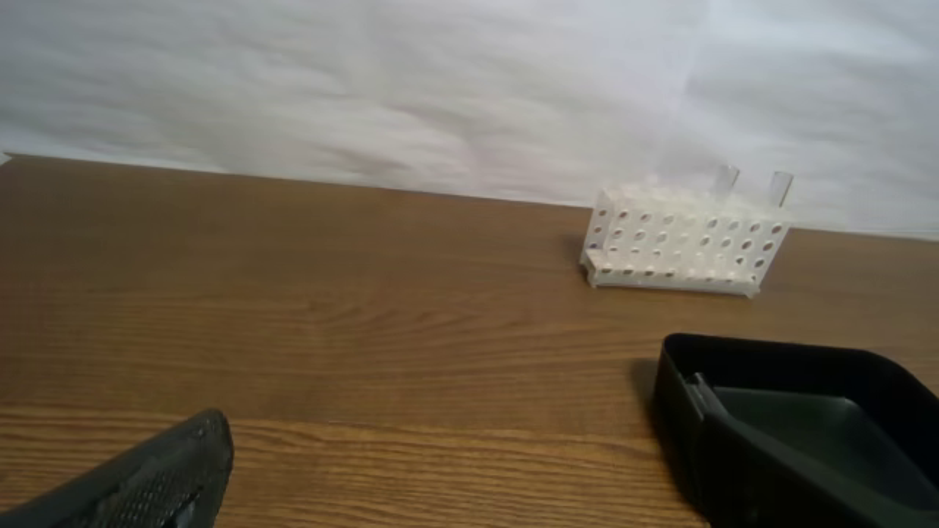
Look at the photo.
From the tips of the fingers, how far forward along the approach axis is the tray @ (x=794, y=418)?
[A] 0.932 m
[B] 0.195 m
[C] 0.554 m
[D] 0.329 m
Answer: B
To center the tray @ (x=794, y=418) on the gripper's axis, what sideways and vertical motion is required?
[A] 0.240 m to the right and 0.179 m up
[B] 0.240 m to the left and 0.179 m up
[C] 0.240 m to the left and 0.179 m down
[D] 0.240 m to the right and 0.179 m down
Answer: D
